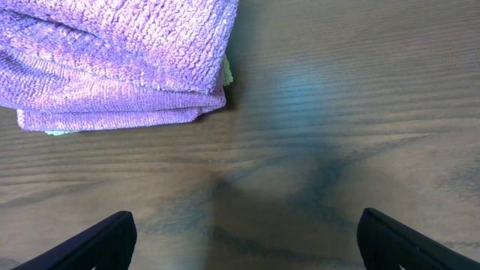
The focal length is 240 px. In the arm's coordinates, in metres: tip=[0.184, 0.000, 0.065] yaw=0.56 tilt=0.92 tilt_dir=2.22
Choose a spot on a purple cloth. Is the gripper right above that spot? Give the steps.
Purple cloth: pixel (110, 62)
Going straight down, the gripper lands at: (253, 235)
Gap right in the image ~ -0.077 m
Gap up in the image ~ 0.091 m
Image right, in the arm's axes = (cos(yaw), sin(yaw)) = (cos(0.56), sin(0.56)) = (0.847, 0.531)
Image up, in the arm's axes = (-sin(yaw), cos(yaw)) = (-0.531, 0.847)
Move = gap right * image right + gap up * image up = -0.077 * (0.847, 0.531) + 0.091 * (-0.531, 0.847) = (-0.114, 0.036) m
Goal = tip + move = (0.184, 0.000) + (-0.114, 0.036) = (0.070, 0.036) m
Distance to move = sqrt((-0.114)**2 + 0.036**2) = 0.120 m
Lined up (within 0.02 m)? 0.120 >= 0.02, so no
